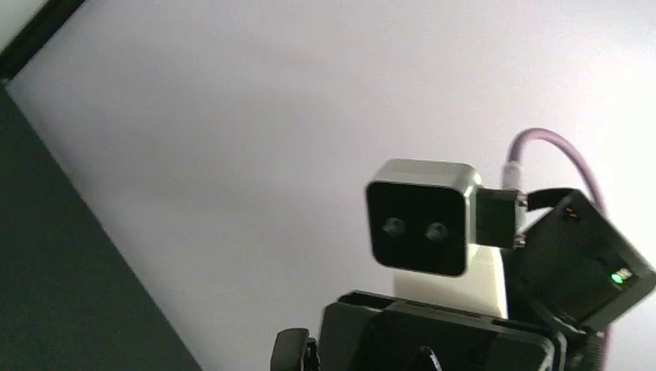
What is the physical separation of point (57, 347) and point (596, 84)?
0.746 meters

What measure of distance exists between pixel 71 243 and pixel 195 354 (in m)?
0.268

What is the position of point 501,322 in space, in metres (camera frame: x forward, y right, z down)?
(0.209, 0.074, 0.058)

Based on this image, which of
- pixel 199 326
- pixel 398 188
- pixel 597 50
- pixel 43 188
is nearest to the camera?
pixel 398 188

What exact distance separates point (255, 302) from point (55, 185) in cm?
34.6

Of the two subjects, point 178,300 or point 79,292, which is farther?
point 178,300

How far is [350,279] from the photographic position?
2.467 ft

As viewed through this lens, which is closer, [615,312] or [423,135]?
[615,312]

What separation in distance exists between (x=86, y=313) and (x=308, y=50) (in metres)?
0.466

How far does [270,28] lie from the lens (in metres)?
0.744

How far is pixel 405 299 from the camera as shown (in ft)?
0.751

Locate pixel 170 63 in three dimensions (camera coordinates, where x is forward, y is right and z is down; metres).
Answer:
(0.791, -0.240, -0.186)

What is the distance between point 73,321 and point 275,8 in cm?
50.1

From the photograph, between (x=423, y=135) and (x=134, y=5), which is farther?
(x=134, y=5)

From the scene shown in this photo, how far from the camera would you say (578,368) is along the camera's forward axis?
0.283 meters

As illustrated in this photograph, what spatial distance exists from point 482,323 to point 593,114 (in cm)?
55.4

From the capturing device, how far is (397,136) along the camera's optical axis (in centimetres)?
71.4

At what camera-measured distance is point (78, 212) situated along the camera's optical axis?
769 millimetres

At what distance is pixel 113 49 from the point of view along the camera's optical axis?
32.05 inches

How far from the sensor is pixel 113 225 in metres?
0.846

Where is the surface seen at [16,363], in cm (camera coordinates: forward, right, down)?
(55.1, -33.8, 19.4)

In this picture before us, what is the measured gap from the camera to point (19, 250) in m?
0.643

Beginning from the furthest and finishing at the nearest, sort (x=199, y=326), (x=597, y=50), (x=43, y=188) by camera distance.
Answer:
1. (x=199, y=326)
2. (x=43, y=188)
3. (x=597, y=50)
